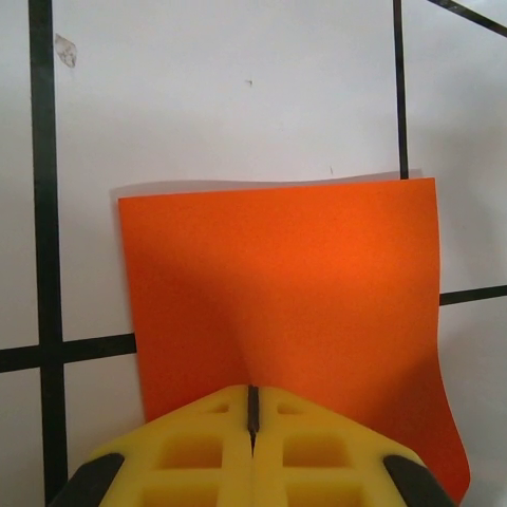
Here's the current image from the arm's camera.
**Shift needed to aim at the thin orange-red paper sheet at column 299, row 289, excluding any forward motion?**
right: 1.2 centimetres, then up: 1.8 centimetres

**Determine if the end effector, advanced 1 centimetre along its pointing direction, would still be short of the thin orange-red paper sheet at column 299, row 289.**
yes

